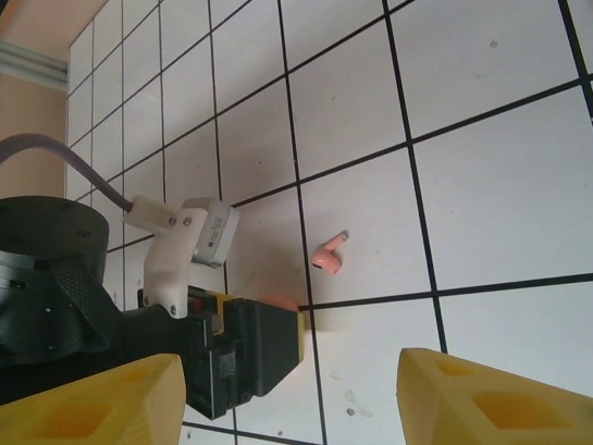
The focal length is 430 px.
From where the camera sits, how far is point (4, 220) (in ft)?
0.586

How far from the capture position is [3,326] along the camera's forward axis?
169mm

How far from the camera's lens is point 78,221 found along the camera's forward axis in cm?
19.4

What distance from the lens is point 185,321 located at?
0.252 m

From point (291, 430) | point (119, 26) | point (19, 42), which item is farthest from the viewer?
point (19, 42)

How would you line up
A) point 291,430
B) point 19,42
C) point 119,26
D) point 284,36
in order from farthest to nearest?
point 19,42, point 119,26, point 284,36, point 291,430

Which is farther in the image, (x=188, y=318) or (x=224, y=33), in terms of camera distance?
(x=224, y=33)

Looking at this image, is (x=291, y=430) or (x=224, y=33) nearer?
(x=291, y=430)

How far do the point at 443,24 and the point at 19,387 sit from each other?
31.1cm

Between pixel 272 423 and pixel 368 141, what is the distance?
234mm

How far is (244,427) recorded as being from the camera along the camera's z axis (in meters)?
0.368

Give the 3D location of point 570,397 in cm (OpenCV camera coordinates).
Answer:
(4.3, 2.7, 6.9)

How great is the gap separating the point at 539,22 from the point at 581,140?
0.241 feet

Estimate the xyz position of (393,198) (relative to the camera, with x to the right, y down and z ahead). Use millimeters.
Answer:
(65, -16, 294)

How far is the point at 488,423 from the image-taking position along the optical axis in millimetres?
62

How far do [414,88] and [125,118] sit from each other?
424mm

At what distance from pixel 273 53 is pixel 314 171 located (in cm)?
12.6

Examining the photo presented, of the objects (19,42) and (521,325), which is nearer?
(521,325)

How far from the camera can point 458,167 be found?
0.266 meters

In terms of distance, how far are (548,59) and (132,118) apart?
1.589 feet

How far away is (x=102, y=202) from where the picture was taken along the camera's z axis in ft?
1.953

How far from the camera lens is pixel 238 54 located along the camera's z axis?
0.422m

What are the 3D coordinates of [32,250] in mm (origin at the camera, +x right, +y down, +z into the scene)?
(-105, 11, 166)
